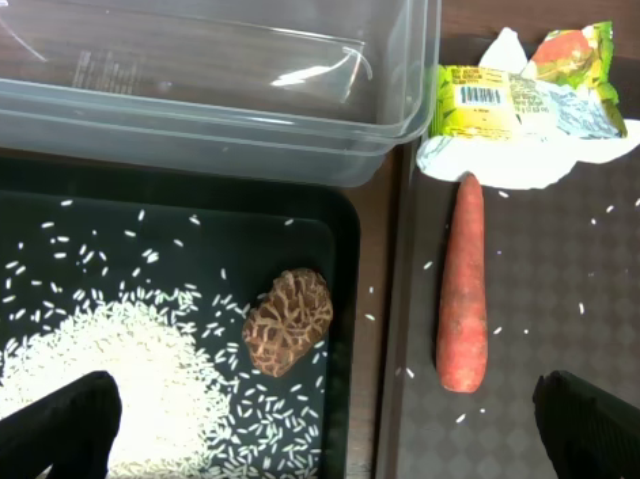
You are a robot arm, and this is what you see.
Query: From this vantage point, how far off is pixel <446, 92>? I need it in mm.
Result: approximately 284mm
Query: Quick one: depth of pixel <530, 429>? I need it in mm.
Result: approximately 263mm
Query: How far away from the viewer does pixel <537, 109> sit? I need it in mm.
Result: approximately 275mm
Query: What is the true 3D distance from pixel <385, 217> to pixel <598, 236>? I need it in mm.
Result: approximately 147mm
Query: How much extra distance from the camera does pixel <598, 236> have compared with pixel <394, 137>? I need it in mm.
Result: approximately 95mm
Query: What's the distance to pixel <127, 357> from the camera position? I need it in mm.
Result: approximately 259mm
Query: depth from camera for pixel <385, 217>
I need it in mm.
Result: approximately 287mm
